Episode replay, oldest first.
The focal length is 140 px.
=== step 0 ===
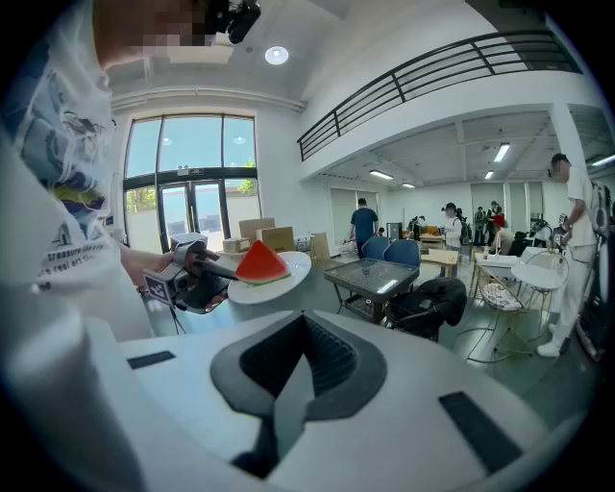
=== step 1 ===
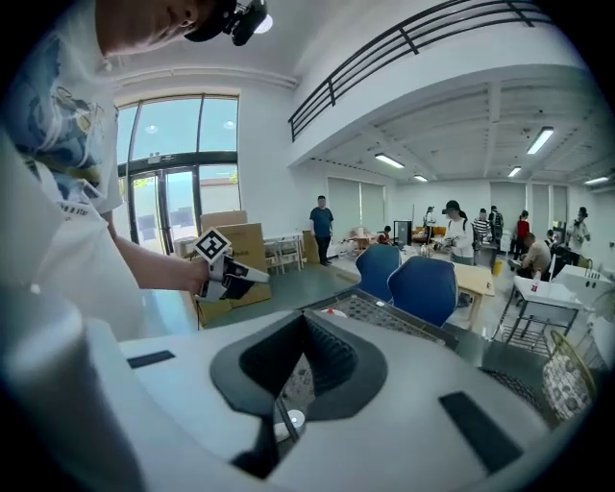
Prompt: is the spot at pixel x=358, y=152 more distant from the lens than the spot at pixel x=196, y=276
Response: Yes.

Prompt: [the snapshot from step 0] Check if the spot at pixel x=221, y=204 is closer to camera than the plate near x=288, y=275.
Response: No.

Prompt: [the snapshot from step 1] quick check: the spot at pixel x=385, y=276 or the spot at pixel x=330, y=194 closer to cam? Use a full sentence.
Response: Between the spot at pixel x=330, y=194 and the spot at pixel x=385, y=276, the nearer to the camera turns out to be the spot at pixel x=385, y=276.

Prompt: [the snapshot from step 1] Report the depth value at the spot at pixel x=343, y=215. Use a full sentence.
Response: The distance between the camera and the spot at pixel x=343, y=215 comes out to 4.30 m.

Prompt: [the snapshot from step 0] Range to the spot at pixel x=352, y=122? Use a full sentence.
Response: The distance between the lens and the spot at pixel x=352, y=122 is 2.32 m.

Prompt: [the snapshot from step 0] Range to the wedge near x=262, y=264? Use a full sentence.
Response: Along the camera's viewing axis, the wedge near x=262, y=264 is 0.23 m out.

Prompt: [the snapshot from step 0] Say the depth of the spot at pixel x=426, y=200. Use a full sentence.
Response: Along the camera's viewing axis, the spot at pixel x=426, y=200 is 4.91 m out.

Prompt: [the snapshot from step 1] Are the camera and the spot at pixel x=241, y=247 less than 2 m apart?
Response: Yes.

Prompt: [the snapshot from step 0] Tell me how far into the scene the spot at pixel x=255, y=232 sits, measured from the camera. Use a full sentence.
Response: The spot at pixel x=255, y=232 has a depth from the camera of 2.59 m.

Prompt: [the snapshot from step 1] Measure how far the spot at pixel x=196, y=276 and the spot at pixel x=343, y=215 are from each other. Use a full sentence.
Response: The spot at pixel x=196, y=276 and the spot at pixel x=343, y=215 sit about 4.33 m from each other.

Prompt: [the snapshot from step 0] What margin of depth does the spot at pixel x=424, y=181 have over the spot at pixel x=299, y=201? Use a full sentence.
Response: Relative to the spot at pixel x=299, y=201, the spot at pixel x=424, y=181 is further back by 0.71 m.

